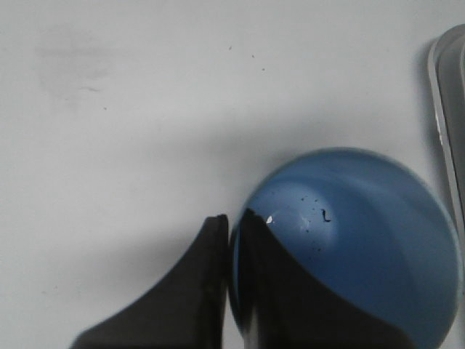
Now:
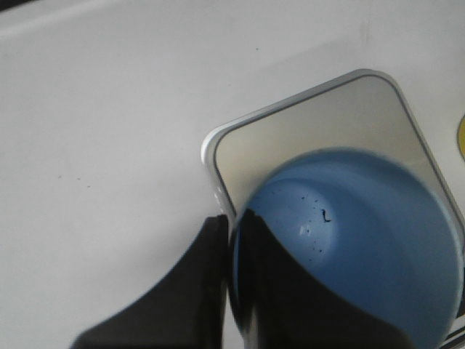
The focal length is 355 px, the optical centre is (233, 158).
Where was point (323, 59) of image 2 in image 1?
out of view
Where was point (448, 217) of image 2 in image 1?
moved
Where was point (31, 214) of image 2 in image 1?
[192, 86]
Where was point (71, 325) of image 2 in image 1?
hidden
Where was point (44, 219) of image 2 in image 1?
[206, 98]
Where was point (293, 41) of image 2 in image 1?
out of view
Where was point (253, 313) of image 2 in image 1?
on the gripper
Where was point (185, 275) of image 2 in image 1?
on the gripper
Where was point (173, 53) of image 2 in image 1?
out of view
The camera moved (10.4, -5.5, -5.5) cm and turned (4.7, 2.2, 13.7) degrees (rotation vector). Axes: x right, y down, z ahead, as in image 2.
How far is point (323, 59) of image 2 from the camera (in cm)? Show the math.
Match in image 1: out of view, so can't triangulate
Estimated depth ≈ 28.2 cm
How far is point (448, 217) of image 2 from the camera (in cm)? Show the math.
Match in image 1: it moved, so can't triangulate
Estimated depth ≈ 15.5 cm
